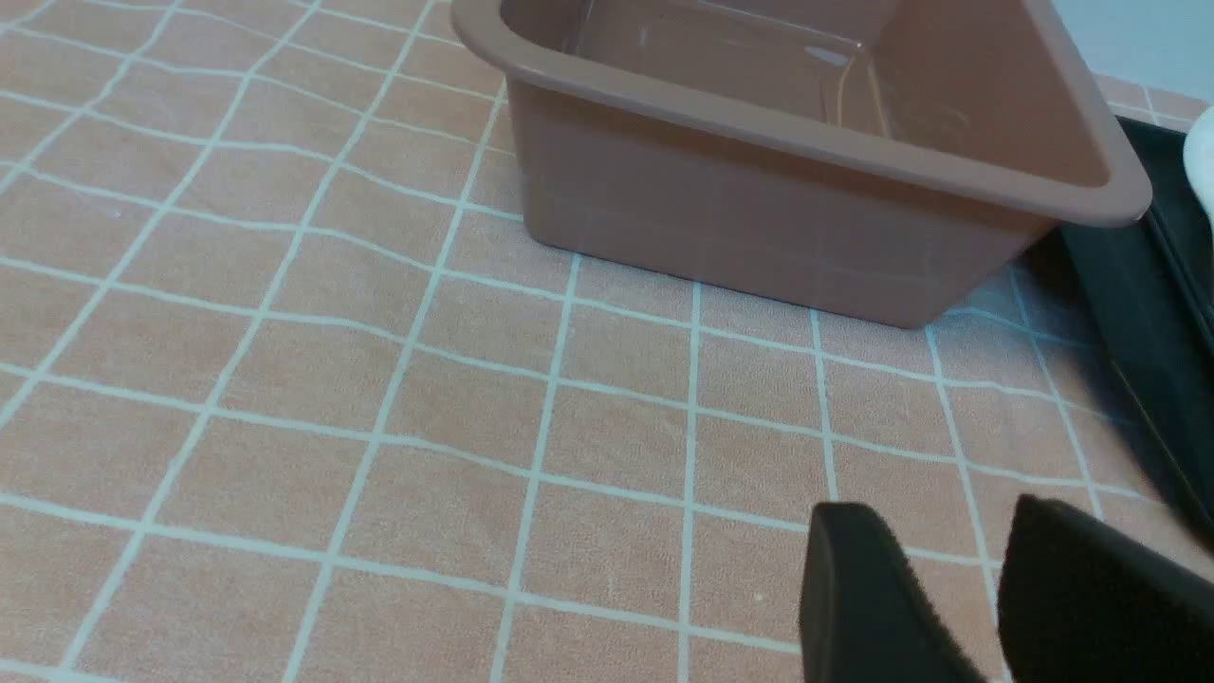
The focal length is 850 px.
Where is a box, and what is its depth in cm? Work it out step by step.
Position in the image: (740, 227)
Edge pixels: (519, 164), (1139, 164)
Size in pixels = 1139 - 519 = 620 px
Real size ~ 20.8 cm
Depth = focal length * real size / size in pixels = 850 * 20.8 / 620 = 28.5 cm
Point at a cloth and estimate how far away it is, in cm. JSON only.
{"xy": [379, 426], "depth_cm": 25.4}
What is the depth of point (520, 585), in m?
0.23
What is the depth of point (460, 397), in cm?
26.8
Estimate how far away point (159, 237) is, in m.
0.28
